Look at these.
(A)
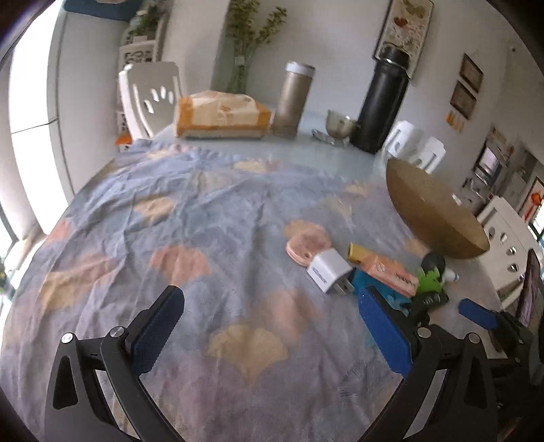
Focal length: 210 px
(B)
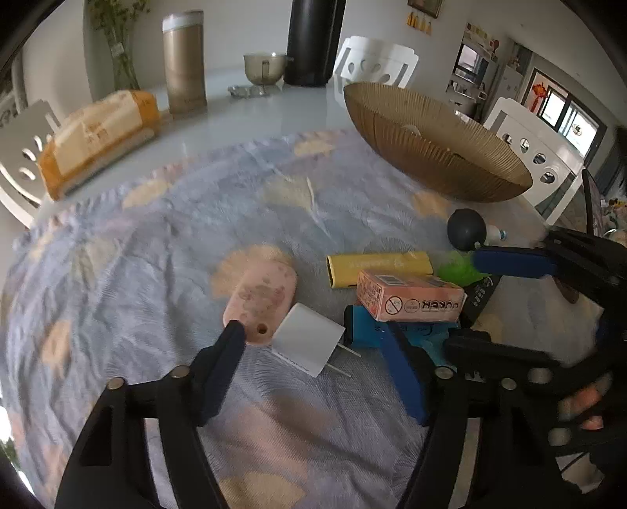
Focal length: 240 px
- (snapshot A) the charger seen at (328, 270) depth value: 0.171 meters
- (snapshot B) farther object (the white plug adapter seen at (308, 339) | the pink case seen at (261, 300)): the pink case
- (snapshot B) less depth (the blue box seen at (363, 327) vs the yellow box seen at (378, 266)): the blue box
